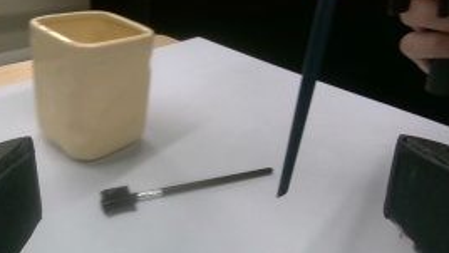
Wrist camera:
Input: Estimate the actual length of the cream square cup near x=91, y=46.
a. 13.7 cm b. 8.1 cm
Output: a.
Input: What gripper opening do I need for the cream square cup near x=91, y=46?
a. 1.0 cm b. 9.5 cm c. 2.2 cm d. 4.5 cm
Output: b.
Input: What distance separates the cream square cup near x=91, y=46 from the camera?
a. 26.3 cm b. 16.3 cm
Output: a.
